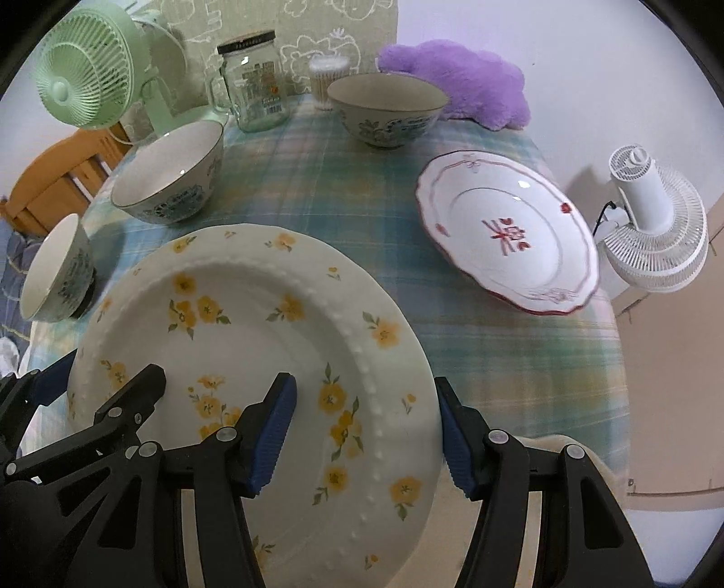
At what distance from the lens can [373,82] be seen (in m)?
0.25

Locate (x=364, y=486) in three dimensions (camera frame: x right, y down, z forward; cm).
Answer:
(0.1, 6.6, 8.8)

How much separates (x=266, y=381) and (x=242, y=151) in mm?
294

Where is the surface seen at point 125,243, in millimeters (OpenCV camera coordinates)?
(-270, -76, 229)

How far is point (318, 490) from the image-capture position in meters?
0.10

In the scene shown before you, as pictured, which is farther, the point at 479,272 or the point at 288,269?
the point at 479,272

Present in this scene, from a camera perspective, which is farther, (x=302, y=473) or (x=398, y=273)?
(x=398, y=273)

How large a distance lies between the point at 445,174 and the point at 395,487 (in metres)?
0.23

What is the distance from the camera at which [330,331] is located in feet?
0.38

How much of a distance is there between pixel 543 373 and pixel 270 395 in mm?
187

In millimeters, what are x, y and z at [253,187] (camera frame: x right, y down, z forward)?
(-109, -124, 251)

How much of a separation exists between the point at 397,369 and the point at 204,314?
4.06 inches

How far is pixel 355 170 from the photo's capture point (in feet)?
0.84

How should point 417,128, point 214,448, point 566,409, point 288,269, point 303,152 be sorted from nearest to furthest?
point 214,448
point 288,269
point 566,409
point 417,128
point 303,152

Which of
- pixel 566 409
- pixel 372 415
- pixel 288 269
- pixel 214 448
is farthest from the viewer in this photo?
pixel 566 409

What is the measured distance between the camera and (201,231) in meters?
0.13

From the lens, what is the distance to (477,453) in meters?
0.07

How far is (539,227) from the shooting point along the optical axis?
0.22 m

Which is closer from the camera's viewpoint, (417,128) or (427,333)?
(427,333)

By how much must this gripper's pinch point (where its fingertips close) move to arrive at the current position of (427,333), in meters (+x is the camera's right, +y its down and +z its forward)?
(0.045, -0.020, 0.057)

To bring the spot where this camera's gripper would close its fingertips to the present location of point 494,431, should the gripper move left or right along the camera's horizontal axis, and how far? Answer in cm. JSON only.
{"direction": "right", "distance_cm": 4.2}

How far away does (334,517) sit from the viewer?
91 millimetres

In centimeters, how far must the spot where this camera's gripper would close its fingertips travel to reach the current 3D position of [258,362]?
5.2

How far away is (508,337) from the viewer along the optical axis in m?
0.18

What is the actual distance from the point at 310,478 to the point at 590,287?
23.4 cm

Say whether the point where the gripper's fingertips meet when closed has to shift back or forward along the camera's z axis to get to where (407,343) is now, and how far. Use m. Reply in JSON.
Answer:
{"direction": "back", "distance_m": 0.021}

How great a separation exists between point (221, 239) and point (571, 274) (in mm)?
257
